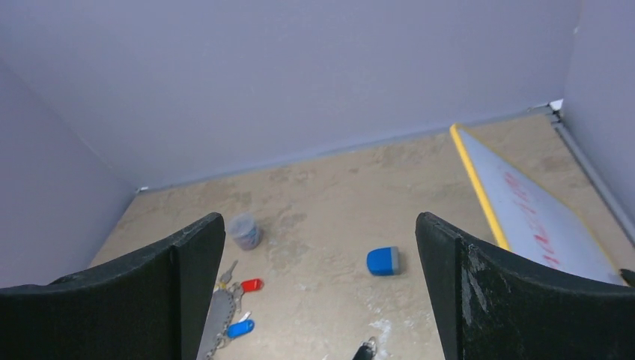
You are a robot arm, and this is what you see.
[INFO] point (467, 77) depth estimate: 656mm
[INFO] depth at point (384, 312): 487mm
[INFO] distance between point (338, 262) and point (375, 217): 112mm
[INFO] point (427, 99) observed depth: 700mm
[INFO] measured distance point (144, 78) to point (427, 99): 638mm
